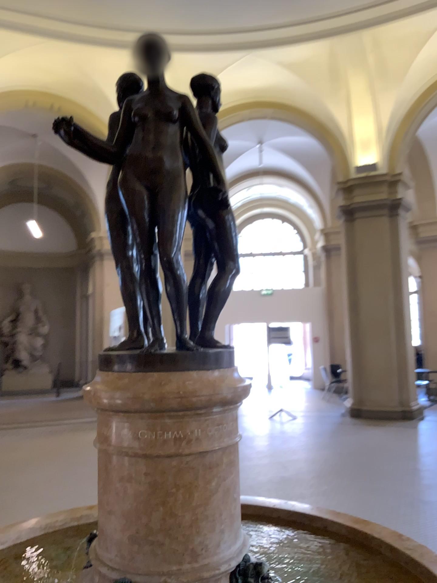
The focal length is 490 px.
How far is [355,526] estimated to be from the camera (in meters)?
2.03

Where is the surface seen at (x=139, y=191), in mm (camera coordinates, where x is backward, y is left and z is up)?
(-1451, 239, 292)

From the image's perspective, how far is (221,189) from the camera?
1.56 m

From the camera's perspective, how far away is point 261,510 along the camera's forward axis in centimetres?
231

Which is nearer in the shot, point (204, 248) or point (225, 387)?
point (225, 387)

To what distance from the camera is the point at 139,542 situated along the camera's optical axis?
1342 millimetres

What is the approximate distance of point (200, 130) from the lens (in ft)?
5.16

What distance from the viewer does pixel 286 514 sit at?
2.26 m

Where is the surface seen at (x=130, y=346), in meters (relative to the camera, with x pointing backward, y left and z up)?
(-1.51, 0.28, -0.17)

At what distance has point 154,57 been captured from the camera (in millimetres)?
1489

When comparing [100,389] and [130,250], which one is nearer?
[100,389]

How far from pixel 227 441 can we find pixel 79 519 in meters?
1.17

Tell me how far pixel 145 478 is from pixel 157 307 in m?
0.48

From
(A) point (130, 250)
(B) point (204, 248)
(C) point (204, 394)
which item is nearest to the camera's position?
(C) point (204, 394)

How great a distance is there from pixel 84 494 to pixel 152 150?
2331 millimetres

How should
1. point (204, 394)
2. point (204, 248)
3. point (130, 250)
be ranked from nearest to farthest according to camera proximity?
point (204, 394)
point (130, 250)
point (204, 248)

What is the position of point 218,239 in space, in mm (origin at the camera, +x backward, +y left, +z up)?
(-1637, 3, 169)

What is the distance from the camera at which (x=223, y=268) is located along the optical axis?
5.37ft

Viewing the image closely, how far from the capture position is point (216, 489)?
141cm

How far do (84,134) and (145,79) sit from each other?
308 millimetres

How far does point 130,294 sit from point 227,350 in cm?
36

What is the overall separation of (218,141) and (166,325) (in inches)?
25.0
